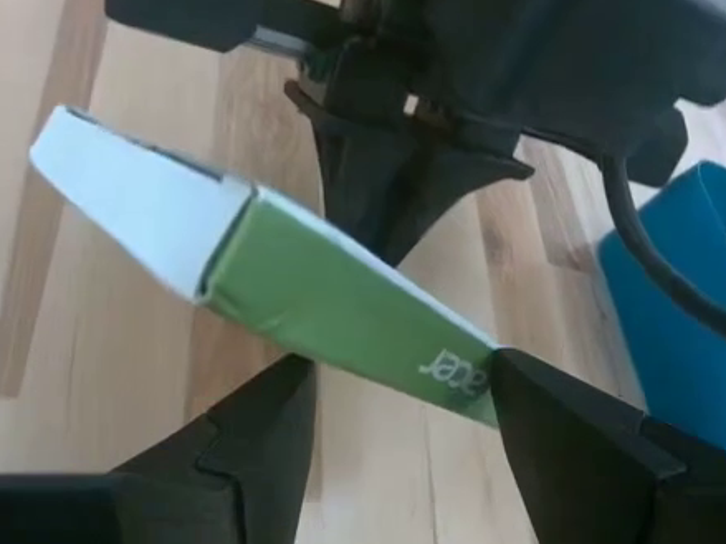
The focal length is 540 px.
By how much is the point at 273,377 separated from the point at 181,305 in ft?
0.307

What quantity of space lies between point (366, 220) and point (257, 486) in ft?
0.377

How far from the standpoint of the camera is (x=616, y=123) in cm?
12.0

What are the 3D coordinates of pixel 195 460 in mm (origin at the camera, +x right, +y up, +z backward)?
(-19, -22, -61)

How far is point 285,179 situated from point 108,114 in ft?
0.222

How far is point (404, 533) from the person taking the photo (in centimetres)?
17.6

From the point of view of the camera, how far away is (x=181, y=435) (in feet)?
0.220

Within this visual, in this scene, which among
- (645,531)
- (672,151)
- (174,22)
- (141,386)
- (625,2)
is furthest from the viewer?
(672,151)

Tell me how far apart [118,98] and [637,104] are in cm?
16.8

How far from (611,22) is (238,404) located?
0.318 feet

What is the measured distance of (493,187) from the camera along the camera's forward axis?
0.283 m

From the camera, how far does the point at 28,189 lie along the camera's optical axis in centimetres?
16.2

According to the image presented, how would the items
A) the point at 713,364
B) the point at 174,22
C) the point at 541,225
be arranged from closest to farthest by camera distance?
the point at 174,22 < the point at 713,364 < the point at 541,225

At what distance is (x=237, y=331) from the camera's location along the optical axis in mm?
176

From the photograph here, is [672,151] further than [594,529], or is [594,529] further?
[672,151]

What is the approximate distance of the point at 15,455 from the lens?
0.132 m

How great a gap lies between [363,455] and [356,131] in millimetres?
106

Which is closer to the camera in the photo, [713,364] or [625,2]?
[625,2]

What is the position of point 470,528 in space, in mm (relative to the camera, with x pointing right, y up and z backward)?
(38, -91, -190)

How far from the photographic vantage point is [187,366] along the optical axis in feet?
0.536

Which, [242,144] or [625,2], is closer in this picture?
[625,2]

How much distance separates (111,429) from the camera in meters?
0.146

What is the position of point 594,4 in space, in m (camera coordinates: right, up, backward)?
(0.043, 0.049, -0.099)
